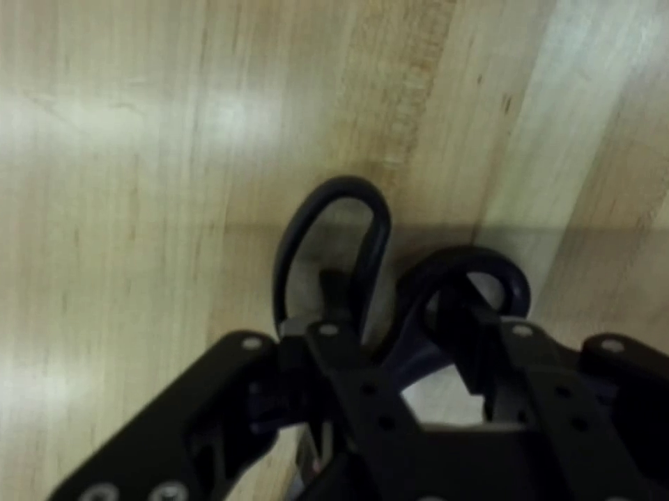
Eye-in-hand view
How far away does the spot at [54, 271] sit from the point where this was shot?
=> approx. 16.1 centimeters
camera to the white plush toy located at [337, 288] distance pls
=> I'd need a view that shows the white plush toy, and this one doesn't.
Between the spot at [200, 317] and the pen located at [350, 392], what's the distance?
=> I don't see any pen in this image.
